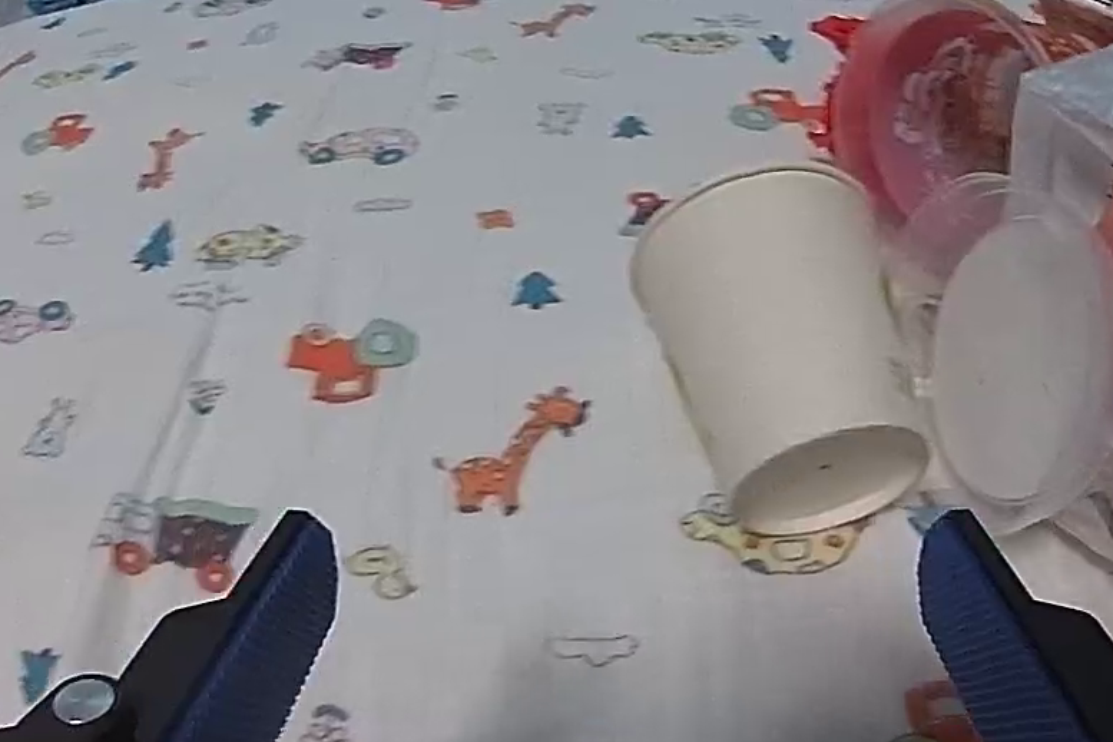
What size is the white paper cup along its longest edge? Reply in plain English.
Estimated 101 millimetres.
how wide the white paper cup is? Reply in plain English.
That'd be about 58 millimetres.
